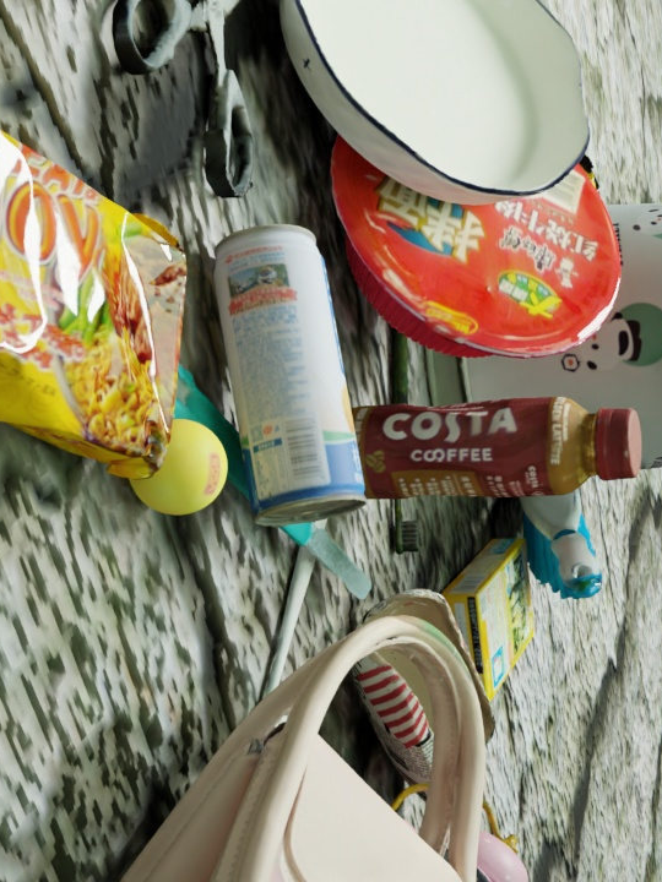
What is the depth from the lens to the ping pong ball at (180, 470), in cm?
47.1
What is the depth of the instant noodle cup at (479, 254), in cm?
68.9
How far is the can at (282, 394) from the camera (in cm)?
53.0
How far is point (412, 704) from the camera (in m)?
0.653
